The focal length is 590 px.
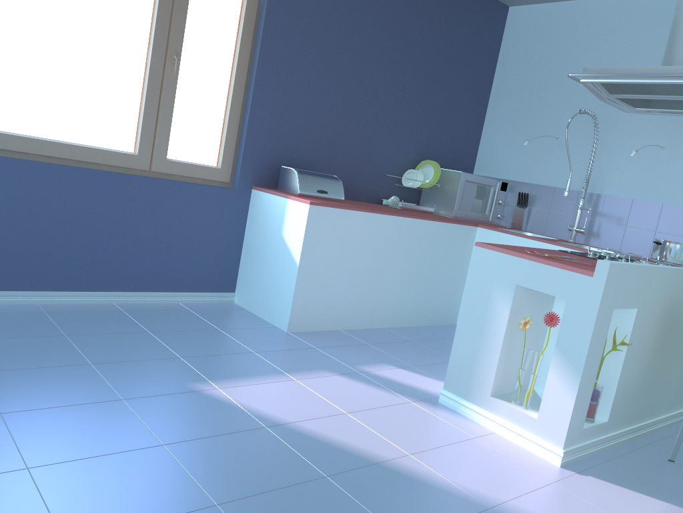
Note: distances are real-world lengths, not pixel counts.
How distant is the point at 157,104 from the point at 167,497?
226 cm

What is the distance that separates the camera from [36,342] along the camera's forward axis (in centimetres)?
251

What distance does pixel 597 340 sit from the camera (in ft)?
7.35

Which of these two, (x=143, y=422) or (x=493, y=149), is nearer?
(x=143, y=422)

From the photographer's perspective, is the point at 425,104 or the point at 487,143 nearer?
the point at 425,104

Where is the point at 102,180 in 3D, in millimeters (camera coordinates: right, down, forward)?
(-1249, -395, 3089)

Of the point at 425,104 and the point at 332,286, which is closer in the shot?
the point at 332,286

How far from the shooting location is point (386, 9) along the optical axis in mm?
4031

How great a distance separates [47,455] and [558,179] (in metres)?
3.87

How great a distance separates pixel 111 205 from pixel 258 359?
1176mm

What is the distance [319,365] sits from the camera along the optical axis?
290 cm

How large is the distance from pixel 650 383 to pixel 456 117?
2.69 m

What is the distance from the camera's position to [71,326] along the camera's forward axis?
2.78 m

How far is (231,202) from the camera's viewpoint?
11.8 feet

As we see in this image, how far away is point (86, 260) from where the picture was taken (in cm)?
313

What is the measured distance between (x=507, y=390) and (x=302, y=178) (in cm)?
172

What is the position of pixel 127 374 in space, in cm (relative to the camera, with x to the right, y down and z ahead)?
(-85, 47, 236)

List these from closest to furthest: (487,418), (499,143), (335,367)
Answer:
(487,418) → (335,367) → (499,143)

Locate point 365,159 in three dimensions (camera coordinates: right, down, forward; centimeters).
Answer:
(17, -69, 422)

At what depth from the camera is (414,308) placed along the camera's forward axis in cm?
401

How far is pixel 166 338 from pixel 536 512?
5.93 ft

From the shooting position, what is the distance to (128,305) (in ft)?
10.8

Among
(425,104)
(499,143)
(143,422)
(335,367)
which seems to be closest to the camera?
(143,422)
